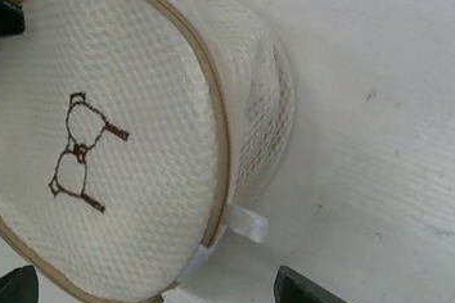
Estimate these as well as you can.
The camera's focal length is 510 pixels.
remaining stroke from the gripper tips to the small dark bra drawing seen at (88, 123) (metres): 0.094
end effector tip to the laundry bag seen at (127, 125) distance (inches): 3.4
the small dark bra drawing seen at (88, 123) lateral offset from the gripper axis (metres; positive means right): -0.030
